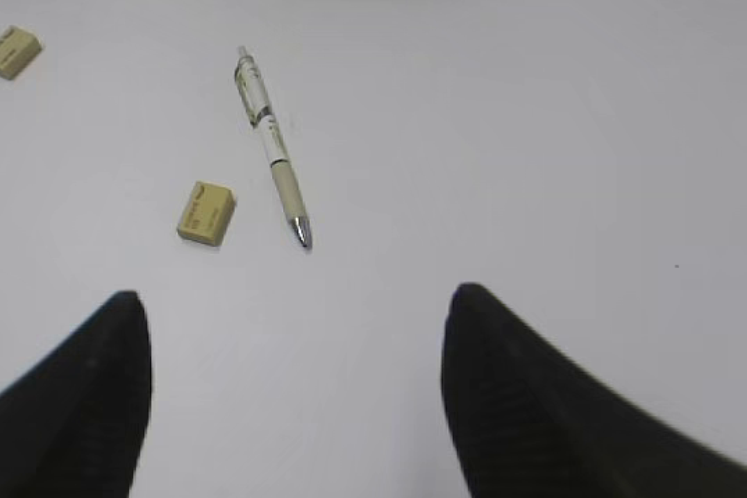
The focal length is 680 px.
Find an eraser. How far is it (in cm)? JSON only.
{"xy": [208, 210], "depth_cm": 37.2}
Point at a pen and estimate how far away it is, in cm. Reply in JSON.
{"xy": [249, 78], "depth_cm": 42.1}
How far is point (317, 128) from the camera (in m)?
0.41
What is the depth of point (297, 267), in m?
0.37
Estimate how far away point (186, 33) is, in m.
0.45
